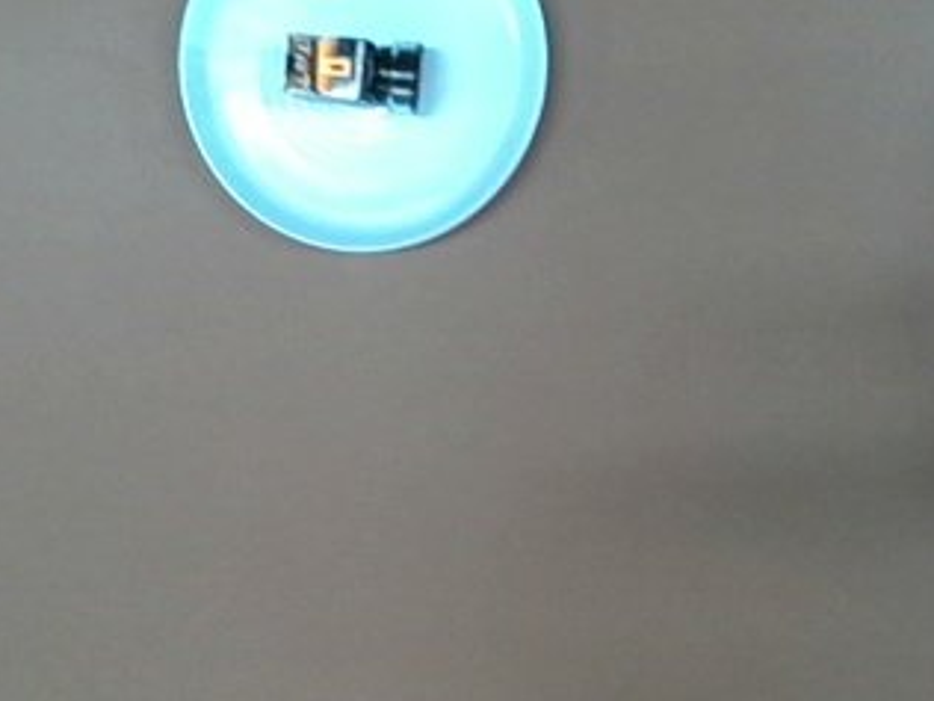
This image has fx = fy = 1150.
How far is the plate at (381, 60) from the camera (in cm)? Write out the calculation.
Real size ~ 18.4 cm
Edges: (178, 60), (545, 60)
Apparent size = 545 - 178 = 367 px
Depth = focal length * real size / apparent size = 1150 * 18.4 / 367 = 57.7 cm
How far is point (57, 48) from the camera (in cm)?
60.2
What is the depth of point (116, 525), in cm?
64.4
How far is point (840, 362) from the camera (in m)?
0.59
